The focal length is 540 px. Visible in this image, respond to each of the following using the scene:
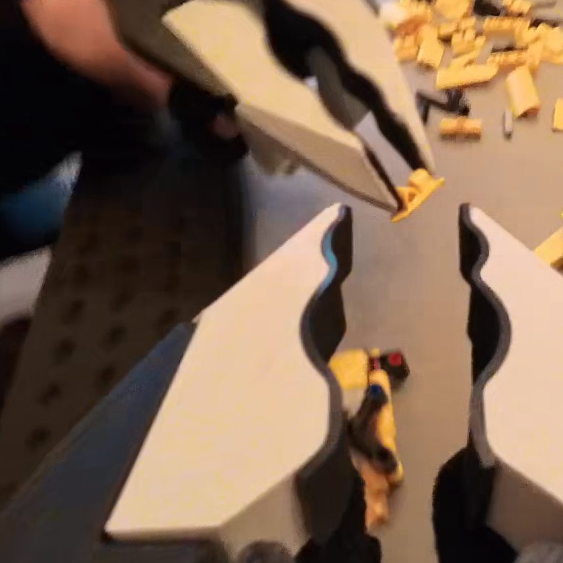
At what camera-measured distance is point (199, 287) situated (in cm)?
26.6

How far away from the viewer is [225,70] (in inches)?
7.62

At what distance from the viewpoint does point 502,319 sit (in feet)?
0.29

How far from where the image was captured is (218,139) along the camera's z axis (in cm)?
30.0

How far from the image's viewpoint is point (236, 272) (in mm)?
280

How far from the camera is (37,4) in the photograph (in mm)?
308

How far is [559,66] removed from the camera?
30.6cm

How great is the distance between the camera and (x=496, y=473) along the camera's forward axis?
6.6 centimetres

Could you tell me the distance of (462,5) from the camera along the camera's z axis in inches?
14.69
